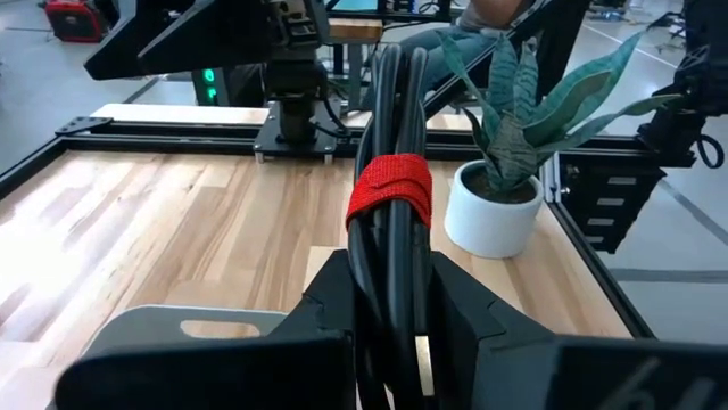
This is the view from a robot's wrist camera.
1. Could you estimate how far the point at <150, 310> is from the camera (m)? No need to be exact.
0.26 metres.
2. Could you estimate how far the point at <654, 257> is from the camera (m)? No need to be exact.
1.64 metres.
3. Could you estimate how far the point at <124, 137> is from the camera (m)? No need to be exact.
0.59 metres.
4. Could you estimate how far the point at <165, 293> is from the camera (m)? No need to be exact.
0.37 metres.
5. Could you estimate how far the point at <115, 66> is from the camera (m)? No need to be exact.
0.24 metres.
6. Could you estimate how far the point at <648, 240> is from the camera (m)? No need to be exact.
1.73 metres.
